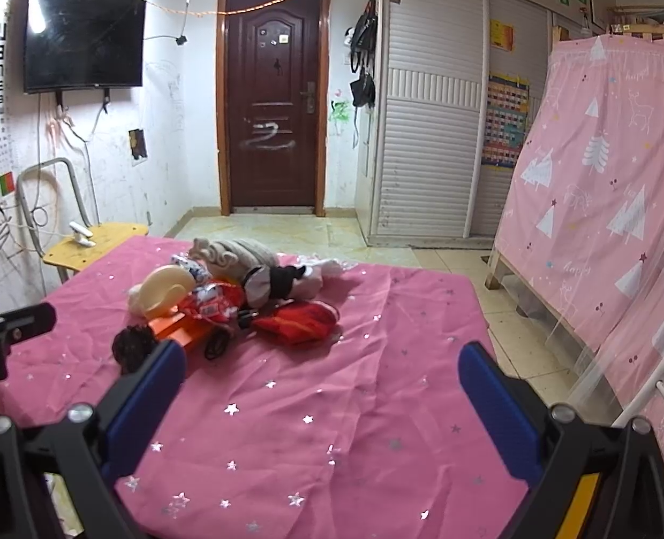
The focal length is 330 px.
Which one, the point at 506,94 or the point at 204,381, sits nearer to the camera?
the point at 204,381

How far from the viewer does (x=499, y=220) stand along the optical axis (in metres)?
2.330

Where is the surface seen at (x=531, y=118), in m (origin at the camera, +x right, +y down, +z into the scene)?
(1.519, -1.115, 1.961)

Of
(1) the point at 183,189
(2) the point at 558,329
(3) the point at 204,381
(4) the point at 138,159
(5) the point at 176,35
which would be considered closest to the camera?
(3) the point at 204,381

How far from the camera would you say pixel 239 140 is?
2541mm

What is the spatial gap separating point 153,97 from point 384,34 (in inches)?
61.90

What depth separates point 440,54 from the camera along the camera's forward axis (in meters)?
1.716

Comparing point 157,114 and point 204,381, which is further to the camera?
point 157,114

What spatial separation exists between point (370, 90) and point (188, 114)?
5.017ft

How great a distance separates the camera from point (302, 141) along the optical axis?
2588 mm

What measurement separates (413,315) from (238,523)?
0.957 feet

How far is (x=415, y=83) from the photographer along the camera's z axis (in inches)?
71.20

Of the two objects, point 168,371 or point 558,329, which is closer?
point 168,371

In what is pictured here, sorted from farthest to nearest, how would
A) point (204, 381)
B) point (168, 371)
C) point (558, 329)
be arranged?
point (558, 329)
point (204, 381)
point (168, 371)

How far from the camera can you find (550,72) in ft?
4.170

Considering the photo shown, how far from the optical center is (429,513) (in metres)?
0.172

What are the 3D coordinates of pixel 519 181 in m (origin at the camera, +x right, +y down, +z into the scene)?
(1.030, -0.470, 1.553)

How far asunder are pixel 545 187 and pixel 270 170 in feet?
6.956

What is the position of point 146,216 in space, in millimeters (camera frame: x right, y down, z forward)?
(-1204, -337, 1883)

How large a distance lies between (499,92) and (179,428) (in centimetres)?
251.7

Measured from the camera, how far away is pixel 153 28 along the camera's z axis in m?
1.489

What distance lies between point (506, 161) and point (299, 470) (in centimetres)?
250.3

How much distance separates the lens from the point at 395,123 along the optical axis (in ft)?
6.342
